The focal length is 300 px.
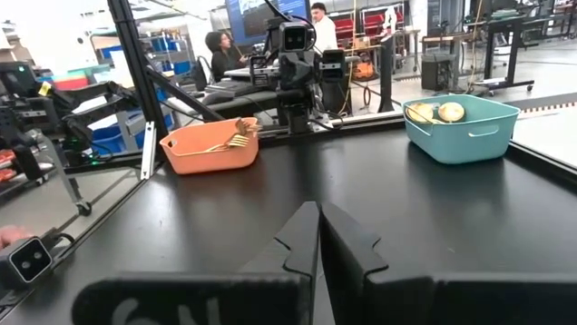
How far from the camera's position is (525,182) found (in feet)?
1.378

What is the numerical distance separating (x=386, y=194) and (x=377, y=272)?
0.411m

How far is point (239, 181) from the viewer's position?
1.865ft

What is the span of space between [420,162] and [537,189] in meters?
0.173

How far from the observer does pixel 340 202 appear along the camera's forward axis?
44.4cm

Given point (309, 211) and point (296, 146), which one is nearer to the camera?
point (309, 211)

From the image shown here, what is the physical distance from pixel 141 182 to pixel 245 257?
1.250 ft

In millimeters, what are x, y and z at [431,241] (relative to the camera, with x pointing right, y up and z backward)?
(166, -92, -338)

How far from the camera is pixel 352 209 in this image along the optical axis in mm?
424

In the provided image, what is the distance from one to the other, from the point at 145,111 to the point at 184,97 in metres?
0.104

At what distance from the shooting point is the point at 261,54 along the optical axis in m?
0.570

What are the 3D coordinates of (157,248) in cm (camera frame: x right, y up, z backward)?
(-18.0, -11.8, -40.4)

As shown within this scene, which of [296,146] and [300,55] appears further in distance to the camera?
[296,146]

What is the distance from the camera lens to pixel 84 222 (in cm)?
51.8

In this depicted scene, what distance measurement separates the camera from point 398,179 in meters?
0.486

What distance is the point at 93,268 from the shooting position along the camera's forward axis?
1.262ft

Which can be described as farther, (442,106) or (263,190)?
(442,106)

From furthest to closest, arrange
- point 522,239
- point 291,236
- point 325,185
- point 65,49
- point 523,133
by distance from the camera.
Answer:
point 65,49 → point 523,133 → point 325,185 → point 522,239 → point 291,236

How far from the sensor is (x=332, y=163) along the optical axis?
1.910 feet

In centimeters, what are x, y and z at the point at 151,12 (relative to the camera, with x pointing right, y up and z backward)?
(-163.1, 179.3, -350.3)

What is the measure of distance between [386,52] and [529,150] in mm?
2713

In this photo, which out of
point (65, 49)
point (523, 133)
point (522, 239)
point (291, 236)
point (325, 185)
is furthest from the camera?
point (65, 49)

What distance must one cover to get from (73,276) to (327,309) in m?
0.329
